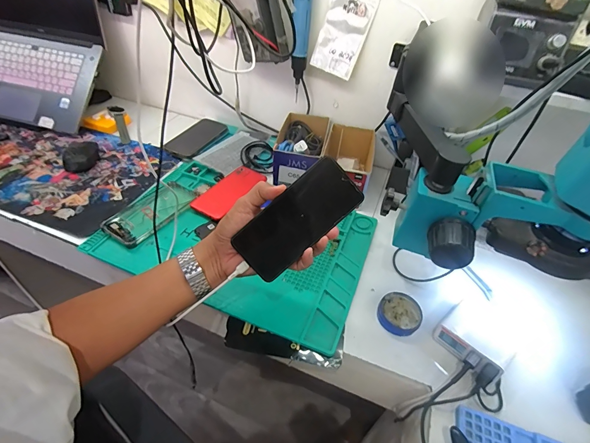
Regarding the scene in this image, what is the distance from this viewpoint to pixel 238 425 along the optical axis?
103.4 cm

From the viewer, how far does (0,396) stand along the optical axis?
0.23 metres

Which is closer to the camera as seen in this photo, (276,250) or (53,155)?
(276,250)

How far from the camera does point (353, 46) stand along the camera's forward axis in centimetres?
63.0

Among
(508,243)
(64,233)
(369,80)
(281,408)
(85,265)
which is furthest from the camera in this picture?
(281,408)

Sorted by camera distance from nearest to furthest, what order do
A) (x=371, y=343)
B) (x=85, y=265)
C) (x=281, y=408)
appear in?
1. (x=371, y=343)
2. (x=85, y=265)
3. (x=281, y=408)

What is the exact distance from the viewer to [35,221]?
569 mm

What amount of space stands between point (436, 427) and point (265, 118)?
729 mm

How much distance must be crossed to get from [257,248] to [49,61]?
0.79 metres

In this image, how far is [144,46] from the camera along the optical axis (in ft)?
2.81

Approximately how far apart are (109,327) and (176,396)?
859 mm

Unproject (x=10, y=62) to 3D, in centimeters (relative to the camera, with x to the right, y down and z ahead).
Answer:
(-71.4, -40.0, 80.8)

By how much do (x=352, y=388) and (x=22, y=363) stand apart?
41.7 centimetres

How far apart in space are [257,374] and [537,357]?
2.961 feet

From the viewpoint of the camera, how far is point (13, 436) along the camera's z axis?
0.23 meters

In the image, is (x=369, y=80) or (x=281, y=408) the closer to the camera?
(x=369, y=80)

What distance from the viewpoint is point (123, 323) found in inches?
14.53

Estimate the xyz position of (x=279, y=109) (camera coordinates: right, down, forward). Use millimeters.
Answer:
(-41, -286, 825)

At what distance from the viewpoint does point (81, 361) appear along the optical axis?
35.4cm

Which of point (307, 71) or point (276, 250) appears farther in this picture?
point (307, 71)

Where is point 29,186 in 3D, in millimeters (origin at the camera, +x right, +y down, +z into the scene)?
(-521, -70, 632)

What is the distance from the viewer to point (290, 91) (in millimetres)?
794

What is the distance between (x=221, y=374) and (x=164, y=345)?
244 mm
